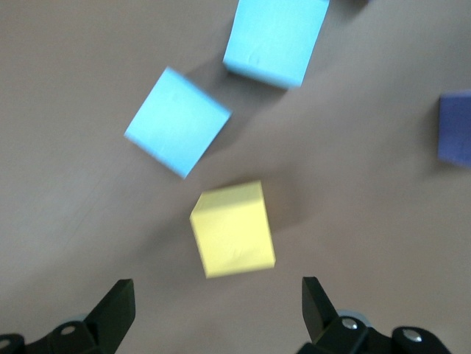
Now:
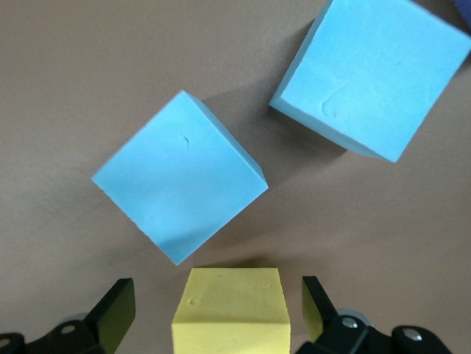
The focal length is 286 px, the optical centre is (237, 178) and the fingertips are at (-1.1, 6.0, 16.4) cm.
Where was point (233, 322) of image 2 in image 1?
[228, 205]
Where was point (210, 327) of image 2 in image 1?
[215, 212]
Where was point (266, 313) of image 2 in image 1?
[249, 197]
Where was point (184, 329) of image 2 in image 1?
[199, 216]
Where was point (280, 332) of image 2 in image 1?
[257, 206]
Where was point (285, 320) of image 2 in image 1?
[260, 198]
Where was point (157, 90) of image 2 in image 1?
[153, 73]
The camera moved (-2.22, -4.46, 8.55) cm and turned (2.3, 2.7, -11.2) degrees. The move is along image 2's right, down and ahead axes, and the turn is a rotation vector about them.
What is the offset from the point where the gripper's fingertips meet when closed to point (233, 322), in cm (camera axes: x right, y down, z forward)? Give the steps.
Match in image 1: (228, 205)
Lens distortion: small
Corrected for the turn = (228, 205) rotated by (-2.3, -2.7, 11.2) degrees = (208, 213)
Disparity in y = 213 - 322 = -109 px
Pixels from centre = 213 - 178 = 35 px
Depth = (focal length × move down - pixels from centre × move ahead) / disparity = (286 × (-4.46) - 35 × 8.55) / (-109) = (-1275.56 - 299.25) / (-109) = -1574.81 / (-109) = 14.4 cm
Right of the camera = (x - centre x) × depth / focal length = (233 - 237) × 14.4 / 286 = -0.2 cm
Down from the camera = (y - centre y) × depth / focal length = (322 - 178) × 14.4 / 286 = 7.3 cm
Offset = (right, down, depth) - fingertips = (-0.2, 7.3, 14.4) - (-1.1, 6.0, 16.4) = (0.9, 1.3, -2.0) cm
Between the fingers? maybe
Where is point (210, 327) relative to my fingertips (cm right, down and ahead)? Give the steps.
Match in image 1: (215, 212)
Lens distortion: small
Corrected for the turn = (215, 212) rotated by (-2.3, -2.7, 11.2) degrees = (194, 218)
Disparity in y = 218 - 327 = -109 px
Pixels from centre = 218 - 178 = 40 px
Depth = (focal length × move down - pixels from centre × move ahead) / disparity = (286 × (-4.46) - 40 × 8.55) / (-109) = (-1275.56 - 342) / (-109) = -1617.56 / (-109) = 14.8 cm
Right of the camera = (x - centre x) × depth / focal length = (210 - 237) × 14.8 / 286 = -1.4 cm
Down from the camera = (y - centre y) × depth / focal length = (327 - 178) × 14.8 / 286 = 7.7 cm
Offset = (right, down, depth) - fingertips = (-1.4, 7.7, 14.8) - (-1.1, 6.0, 16.4) = (-0.3, 1.7, -1.6) cm
Between the fingers? maybe
